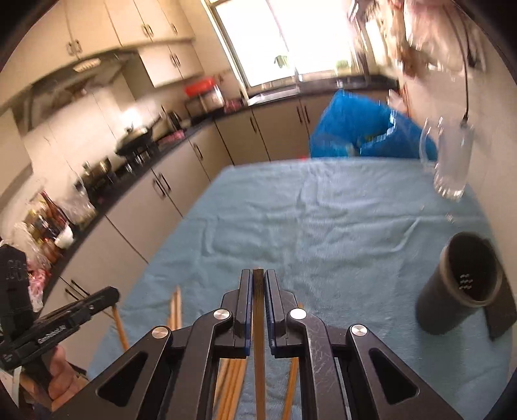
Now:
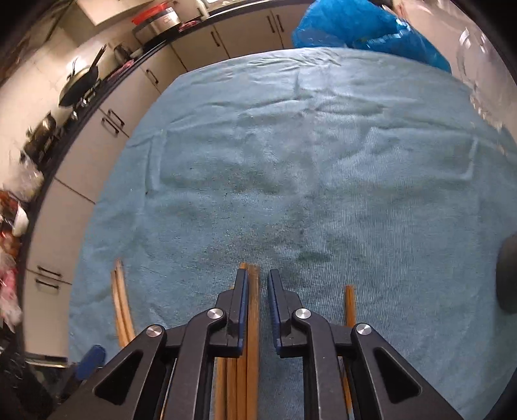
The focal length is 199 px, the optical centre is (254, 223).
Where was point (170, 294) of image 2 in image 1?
[210, 306]
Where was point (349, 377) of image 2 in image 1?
on the gripper
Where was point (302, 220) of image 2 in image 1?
[283, 276]
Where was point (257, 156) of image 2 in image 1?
[268, 243]
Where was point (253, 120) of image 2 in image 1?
[269, 221]
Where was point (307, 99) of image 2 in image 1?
[302, 208]
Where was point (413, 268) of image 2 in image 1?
[339, 300]
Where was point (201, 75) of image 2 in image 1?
[241, 175]
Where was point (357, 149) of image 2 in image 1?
[321, 241]
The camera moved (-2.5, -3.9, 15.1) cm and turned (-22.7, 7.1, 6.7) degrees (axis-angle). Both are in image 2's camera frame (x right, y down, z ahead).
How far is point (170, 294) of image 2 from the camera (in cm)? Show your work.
Same point in image 1: (210, 306)
Lens distortion: too large to triangulate
Depth ≈ 14.3 cm
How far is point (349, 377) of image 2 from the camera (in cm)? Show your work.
Same point in image 1: it moves with the camera, so can't triangulate
Depth ≈ 5.1 cm
